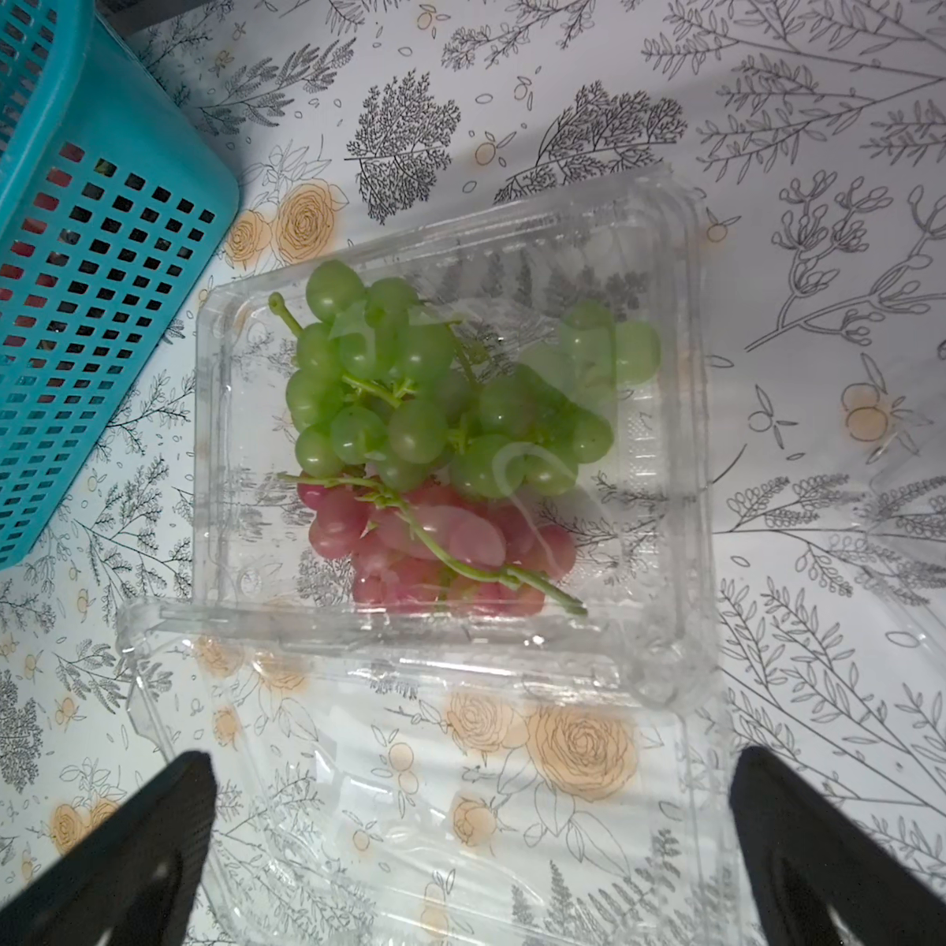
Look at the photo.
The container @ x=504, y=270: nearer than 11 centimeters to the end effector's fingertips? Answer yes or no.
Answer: No.
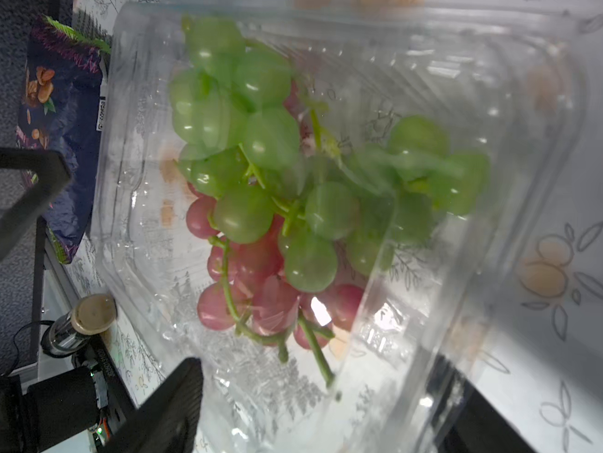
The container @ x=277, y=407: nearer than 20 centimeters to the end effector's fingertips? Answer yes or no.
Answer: Yes.
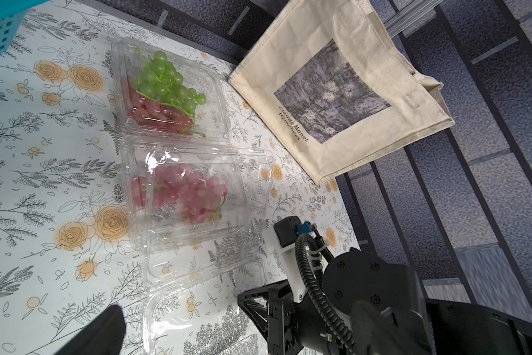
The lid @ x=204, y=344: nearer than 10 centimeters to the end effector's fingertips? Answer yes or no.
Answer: No.
